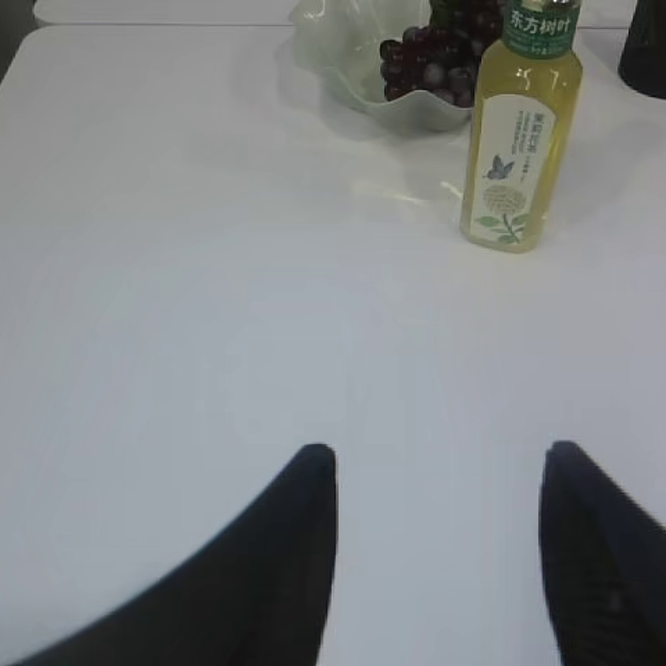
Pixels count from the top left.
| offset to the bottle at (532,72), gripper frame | 2.0 in right, then 2.4 in up, then 10.6 in forward |
